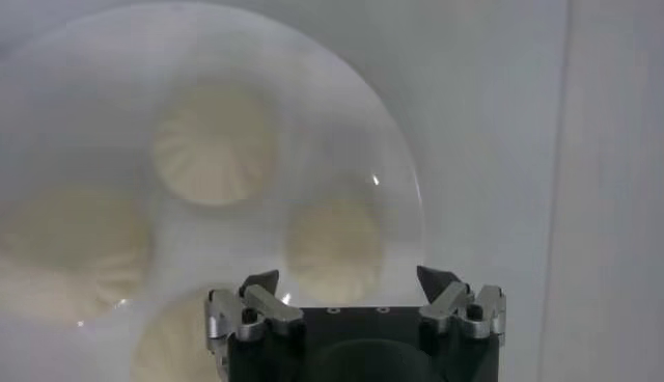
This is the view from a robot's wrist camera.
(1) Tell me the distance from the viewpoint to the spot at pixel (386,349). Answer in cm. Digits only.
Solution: 13.7
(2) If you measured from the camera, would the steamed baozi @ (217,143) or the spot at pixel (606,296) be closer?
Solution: steamed baozi @ (217,143)
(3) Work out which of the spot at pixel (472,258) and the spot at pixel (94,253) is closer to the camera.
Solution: spot at pixel (94,253)
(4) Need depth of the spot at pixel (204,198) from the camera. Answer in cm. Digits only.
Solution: 24.1
